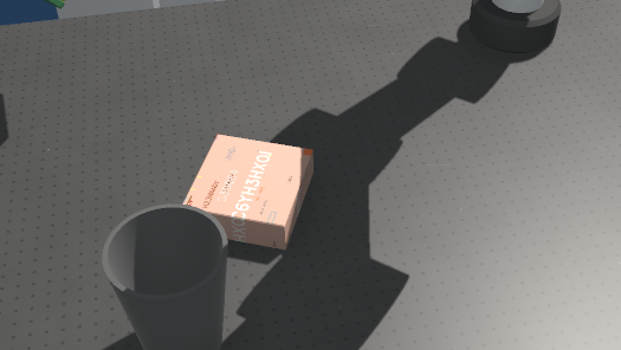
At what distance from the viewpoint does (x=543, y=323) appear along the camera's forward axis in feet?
1.798

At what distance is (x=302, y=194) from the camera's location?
0.621 metres

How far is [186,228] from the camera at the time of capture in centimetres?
51.1

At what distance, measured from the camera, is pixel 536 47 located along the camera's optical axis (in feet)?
2.484

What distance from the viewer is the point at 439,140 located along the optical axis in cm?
67.8

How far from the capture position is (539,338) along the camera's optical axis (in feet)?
1.770

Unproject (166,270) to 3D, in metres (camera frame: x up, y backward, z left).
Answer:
(-0.061, -0.531, 0.092)

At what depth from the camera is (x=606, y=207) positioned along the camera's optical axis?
0.622 meters

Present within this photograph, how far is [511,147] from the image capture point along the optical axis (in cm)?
67.1

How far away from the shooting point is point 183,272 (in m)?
0.535
